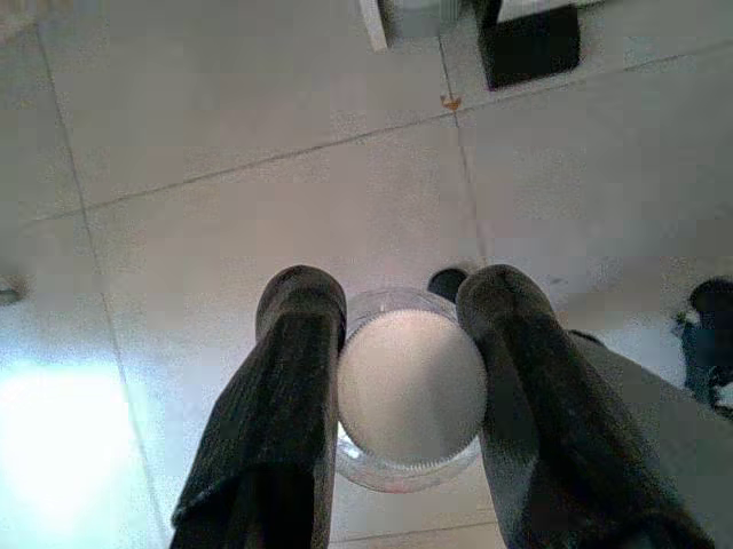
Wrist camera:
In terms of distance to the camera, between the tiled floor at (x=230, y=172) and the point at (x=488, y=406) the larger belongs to the tiled floor at (x=230, y=172).
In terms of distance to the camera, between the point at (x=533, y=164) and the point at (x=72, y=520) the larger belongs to the point at (x=72, y=520).
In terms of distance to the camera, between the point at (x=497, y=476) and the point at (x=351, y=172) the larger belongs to the point at (x=351, y=172).
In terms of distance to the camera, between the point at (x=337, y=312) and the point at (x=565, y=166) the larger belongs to the point at (x=565, y=166).
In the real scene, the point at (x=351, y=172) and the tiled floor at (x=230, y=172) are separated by 6.9 inches, point to point.
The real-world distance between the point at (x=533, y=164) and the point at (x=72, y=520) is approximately 35.3 inches.
